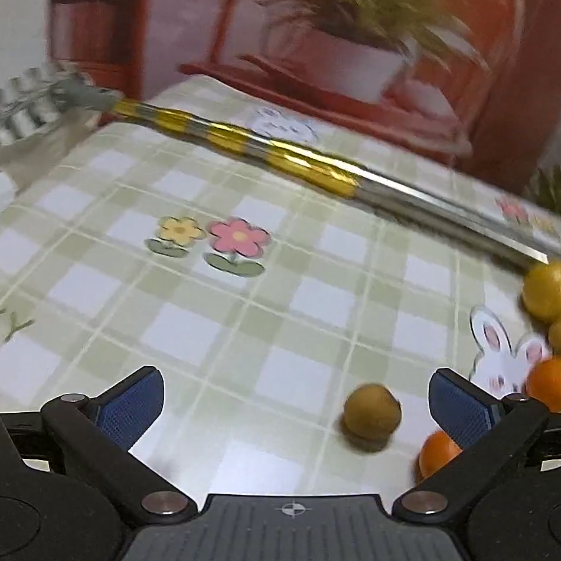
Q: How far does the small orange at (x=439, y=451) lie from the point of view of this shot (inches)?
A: Its depth is about 7.0 inches.
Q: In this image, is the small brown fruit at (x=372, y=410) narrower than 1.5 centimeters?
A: Nope.
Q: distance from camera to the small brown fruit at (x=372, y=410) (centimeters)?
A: The camera is 19.2 centimeters from the small brown fruit at (x=372, y=410).
